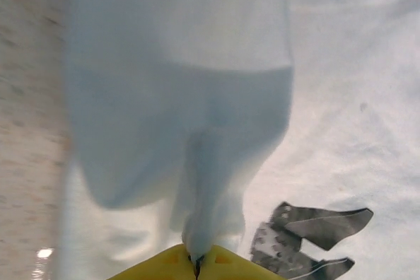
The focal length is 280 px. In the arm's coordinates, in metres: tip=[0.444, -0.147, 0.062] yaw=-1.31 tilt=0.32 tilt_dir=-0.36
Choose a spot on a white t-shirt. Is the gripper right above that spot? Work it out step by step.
White t-shirt: at (179, 132)
Spot straight below the gripper: (180, 208)
Gap right in the picture: about 0.001 m
Gap up in the picture: about 0.038 m
Picture right, in the arm's axes = (cos(yaw), sin(yaw)) = (cos(-1.31), sin(-1.31)) = (0.258, -0.966)
Picture up, in the arm's axes = (-sin(yaw), cos(yaw)) = (0.966, 0.258)
Move = gap right * picture right + gap up * picture up = 0.001 * (0.258, -0.966) + 0.038 * (0.966, 0.258) = (0.037, 0.009) m
Goal = tip + move = (0.444, -0.147) + (0.037, 0.009) = (0.481, -0.138) m
Length of the move = sqrt(0.037^2 + 0.009^2) = 0.038 m
Lined up (within 0.02 m)? 0.038 >= 0.02, so no
